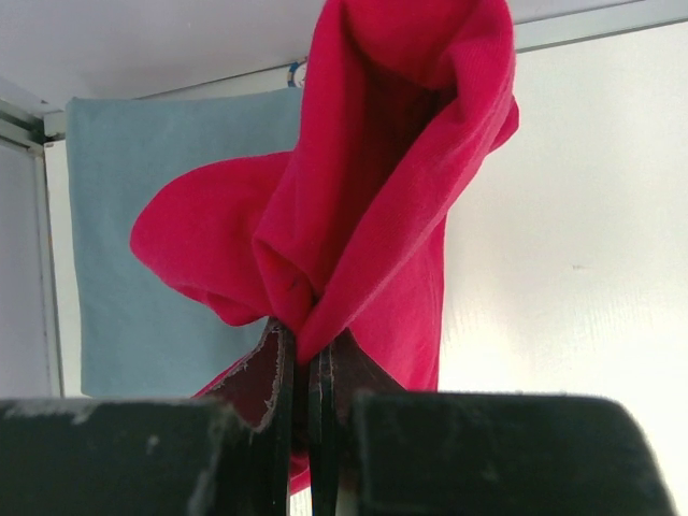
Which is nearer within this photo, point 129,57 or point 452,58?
point 452,58

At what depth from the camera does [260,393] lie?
0.077m

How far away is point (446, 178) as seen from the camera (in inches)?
4.08

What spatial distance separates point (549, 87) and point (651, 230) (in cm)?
13.5

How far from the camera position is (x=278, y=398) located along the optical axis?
0.245 ft

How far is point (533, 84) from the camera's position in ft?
1.231

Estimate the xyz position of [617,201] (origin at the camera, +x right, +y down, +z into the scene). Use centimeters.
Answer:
(20.9, -4.3, 36.5)

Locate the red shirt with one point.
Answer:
[369,194]

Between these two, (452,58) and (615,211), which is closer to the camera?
(452,58)

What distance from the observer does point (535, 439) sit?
32 millimetres

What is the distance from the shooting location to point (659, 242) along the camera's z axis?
0.361 meters

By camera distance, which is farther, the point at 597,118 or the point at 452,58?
the point at 597,118

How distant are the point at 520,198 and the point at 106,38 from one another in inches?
13.01

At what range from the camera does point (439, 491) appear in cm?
3.0

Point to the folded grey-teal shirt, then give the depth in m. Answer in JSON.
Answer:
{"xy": [106, 239], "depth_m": 0.337}

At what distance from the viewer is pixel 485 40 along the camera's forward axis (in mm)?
100

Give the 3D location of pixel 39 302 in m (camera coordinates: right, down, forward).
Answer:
(-0.300, 0.044, 0.438)

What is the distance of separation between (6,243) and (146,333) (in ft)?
0.623
